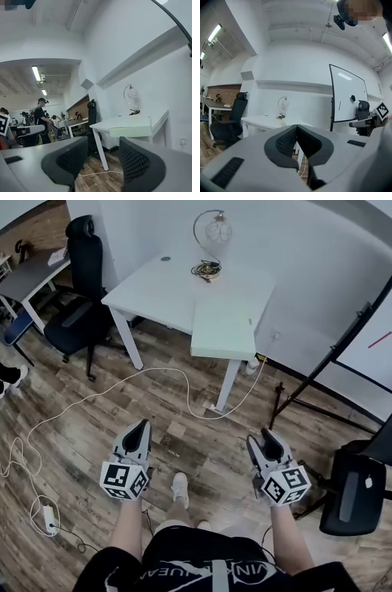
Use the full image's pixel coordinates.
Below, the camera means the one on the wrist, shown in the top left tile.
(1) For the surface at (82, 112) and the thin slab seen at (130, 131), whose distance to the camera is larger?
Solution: the surface at (82, 112)
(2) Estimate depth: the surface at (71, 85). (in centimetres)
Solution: 367.0 centimetres
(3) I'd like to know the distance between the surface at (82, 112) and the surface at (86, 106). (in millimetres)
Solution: 556 millimetres
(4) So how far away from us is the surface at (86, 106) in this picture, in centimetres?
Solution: 274.8 centimetres
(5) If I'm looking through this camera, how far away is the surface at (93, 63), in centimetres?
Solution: 162.9 centimetres
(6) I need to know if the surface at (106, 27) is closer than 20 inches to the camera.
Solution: no
